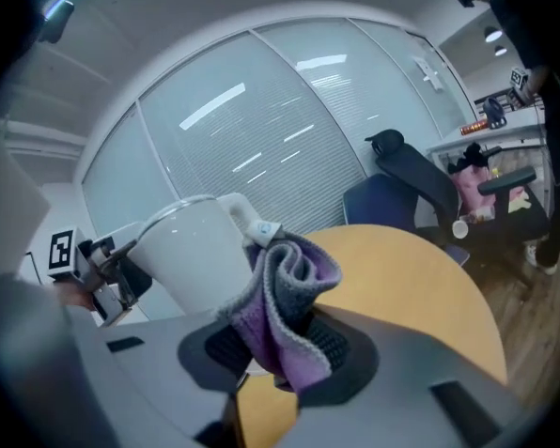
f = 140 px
What's the 3D distance the kettle located at (192, 256) to point (191, 209) in cm? Reply in plain English.
5.4 cm
distance from camera to the kettle located at (192, 256) in cm? Reply in plain English.
About 14.1 cm from the camera.
Which has the larger depth value, point (383, 179) or point (219, 224)? Reply in plain English.
Point (383, 179) is farther.
Under 9 cm from the camera, point (191, 209)? Yes or no?
no
